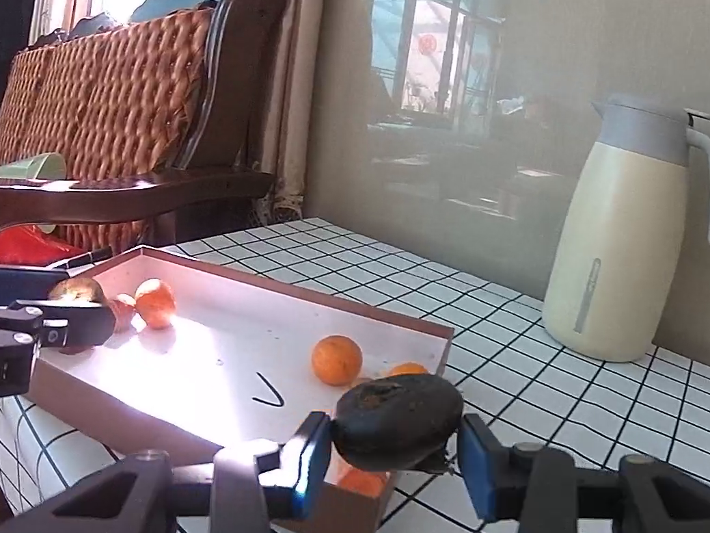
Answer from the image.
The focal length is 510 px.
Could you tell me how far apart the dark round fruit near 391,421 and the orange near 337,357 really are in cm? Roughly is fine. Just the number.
25
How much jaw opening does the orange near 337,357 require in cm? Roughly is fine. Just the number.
4
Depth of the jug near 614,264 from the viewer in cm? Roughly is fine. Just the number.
46
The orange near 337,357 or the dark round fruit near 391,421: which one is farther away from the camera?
orange
